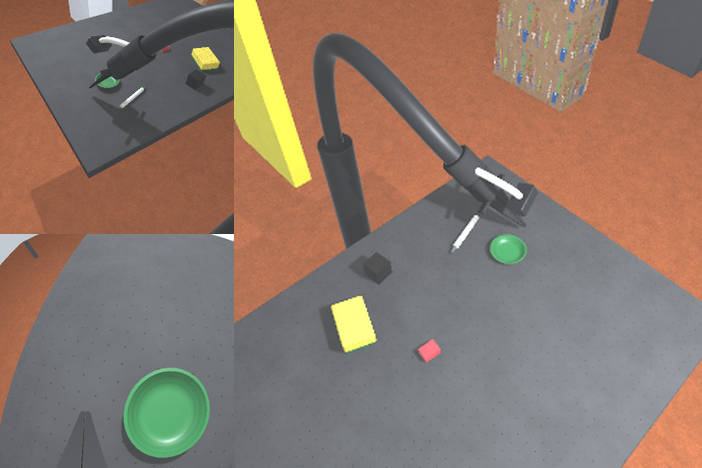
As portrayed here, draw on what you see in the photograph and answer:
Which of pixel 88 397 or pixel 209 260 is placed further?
pixel 209 260

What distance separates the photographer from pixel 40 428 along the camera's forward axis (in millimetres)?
126

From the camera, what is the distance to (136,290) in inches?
7.03

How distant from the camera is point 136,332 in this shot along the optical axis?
6.10 inches

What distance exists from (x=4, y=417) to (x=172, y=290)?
289 mm

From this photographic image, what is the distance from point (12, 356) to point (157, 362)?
5.148ft

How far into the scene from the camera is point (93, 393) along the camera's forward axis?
13.6 centimetres

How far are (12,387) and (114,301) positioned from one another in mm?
182

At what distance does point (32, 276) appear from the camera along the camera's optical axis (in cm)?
177.6

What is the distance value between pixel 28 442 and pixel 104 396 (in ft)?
0.367

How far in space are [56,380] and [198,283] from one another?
235 millimetres

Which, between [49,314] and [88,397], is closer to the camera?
[88,397]

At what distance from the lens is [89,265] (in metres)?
0.221

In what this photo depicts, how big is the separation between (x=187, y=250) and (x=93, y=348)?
0.264m

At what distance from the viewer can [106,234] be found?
0.272m

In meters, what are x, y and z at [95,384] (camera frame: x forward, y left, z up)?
(0.139, 0.021, -0.034)

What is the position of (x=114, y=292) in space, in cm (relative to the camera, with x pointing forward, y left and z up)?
(18.3, 0.2, 8.0)

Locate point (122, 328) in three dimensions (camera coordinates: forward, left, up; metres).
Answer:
(0.160, -0.006, 0.026)

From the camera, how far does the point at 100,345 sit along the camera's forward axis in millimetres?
155

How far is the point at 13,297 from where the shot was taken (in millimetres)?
1650
